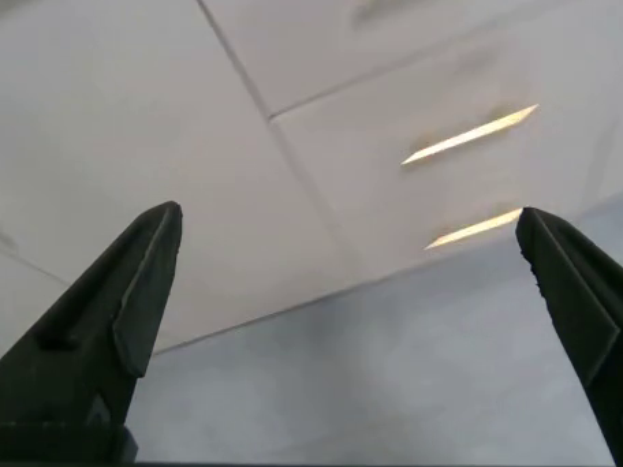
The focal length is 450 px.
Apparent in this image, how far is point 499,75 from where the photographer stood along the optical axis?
40.0 centimetres

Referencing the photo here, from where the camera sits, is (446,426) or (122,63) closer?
(122,63)

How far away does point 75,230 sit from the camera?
0.467 meters

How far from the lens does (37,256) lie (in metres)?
0.489

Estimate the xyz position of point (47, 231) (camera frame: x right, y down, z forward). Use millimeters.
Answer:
(-272, -2, 461)

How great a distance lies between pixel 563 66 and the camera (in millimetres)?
401

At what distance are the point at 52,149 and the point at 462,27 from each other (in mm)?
357

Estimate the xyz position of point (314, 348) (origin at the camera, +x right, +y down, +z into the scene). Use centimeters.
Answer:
(0.7, 22.2, 85.8)

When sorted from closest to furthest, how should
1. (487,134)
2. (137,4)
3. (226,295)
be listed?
(137,4) → (487,134) → (226,295)

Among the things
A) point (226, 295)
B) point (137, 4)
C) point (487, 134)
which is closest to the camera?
point (137, 4)

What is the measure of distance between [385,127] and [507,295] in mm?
498

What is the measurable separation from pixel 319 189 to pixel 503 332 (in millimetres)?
478

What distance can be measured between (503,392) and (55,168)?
707 millimetres

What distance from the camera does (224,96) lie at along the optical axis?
14.55 inches

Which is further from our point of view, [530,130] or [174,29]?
[530,130]

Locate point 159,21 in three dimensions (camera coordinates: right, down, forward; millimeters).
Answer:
(-107, -149, 312)

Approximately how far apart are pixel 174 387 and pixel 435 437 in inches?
21.12

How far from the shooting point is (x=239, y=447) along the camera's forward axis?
84.8 cm

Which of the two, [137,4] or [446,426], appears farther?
[446,426]

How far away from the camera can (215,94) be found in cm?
36.8

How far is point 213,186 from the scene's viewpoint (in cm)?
45.2

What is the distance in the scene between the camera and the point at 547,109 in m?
0.441

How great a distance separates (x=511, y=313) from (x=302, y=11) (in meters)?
0.645
